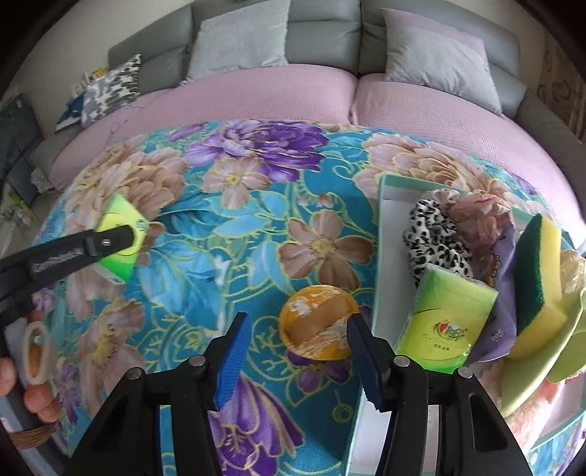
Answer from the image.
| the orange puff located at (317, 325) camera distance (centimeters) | 13.2 |
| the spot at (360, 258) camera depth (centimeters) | 17.3 |
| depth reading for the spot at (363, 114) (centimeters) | 36.6 |
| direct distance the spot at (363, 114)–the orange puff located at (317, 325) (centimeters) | 41.8 |
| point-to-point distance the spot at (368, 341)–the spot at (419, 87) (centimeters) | 68.1 |
